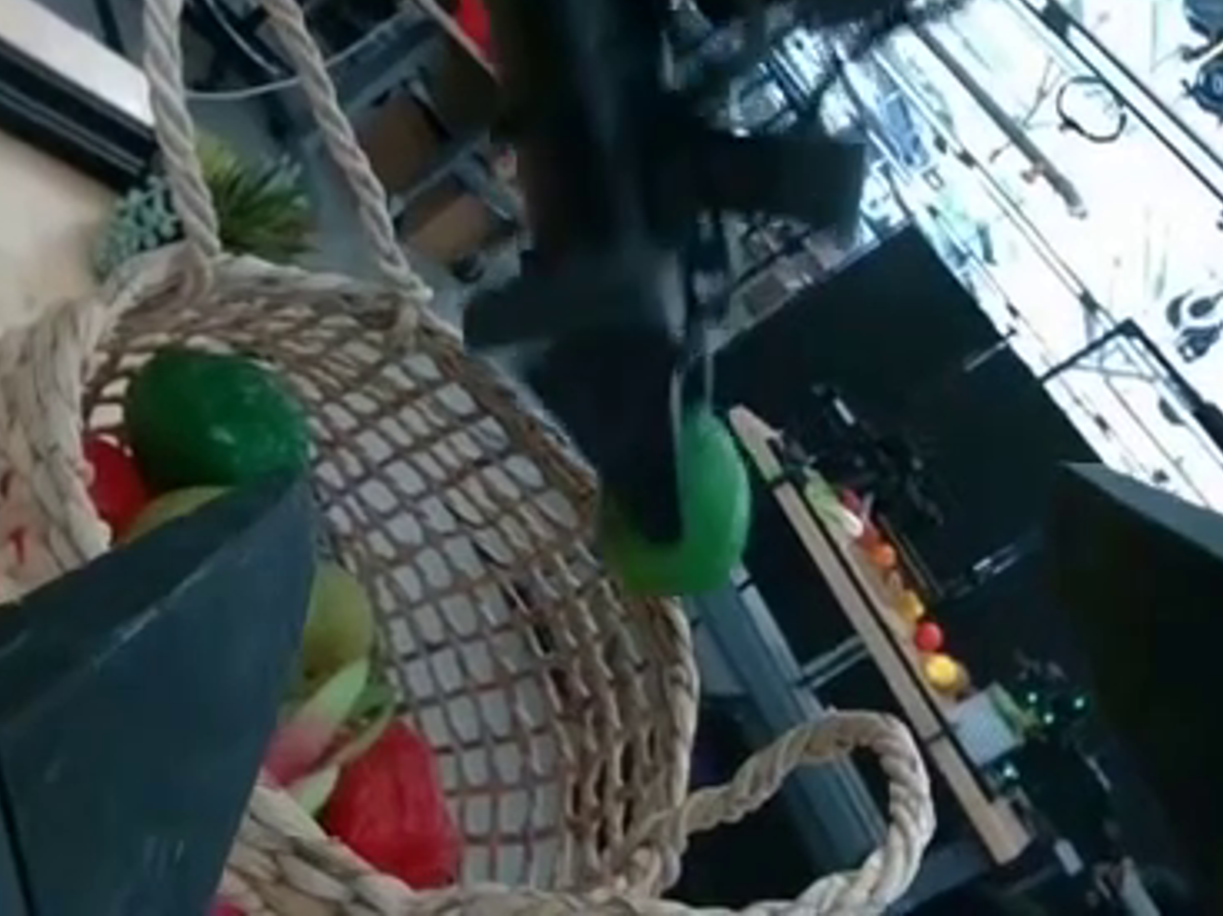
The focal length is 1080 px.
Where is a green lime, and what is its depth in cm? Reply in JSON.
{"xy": [218, 428], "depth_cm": 44.9}
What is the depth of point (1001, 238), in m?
3.825
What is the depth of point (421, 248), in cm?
396.2
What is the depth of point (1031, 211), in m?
3.810
